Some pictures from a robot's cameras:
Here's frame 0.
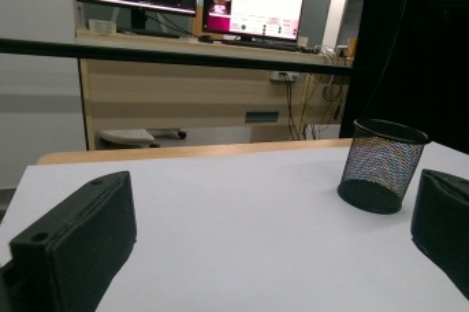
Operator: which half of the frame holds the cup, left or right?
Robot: right
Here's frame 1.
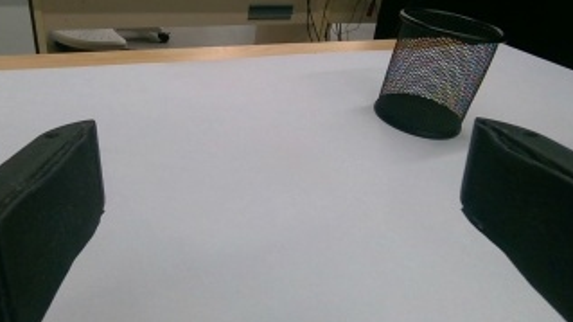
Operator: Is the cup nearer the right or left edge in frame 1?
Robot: right
